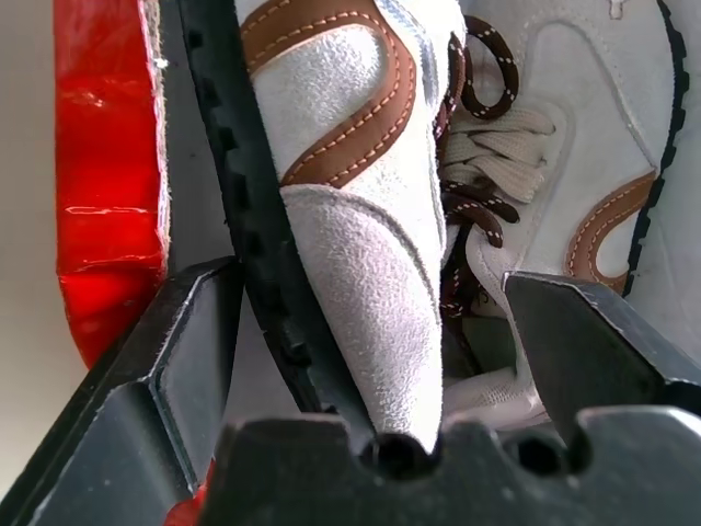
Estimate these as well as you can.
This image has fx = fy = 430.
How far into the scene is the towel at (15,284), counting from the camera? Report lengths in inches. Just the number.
Towel not visible
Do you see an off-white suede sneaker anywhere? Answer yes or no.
Yes
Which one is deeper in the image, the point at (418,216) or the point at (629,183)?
point at (629,183)
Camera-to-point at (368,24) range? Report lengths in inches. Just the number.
3
